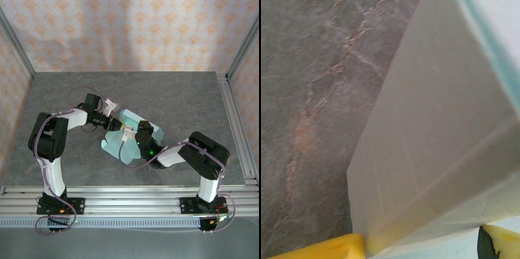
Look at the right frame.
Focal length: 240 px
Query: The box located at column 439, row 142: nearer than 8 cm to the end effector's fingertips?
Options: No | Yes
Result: Yes
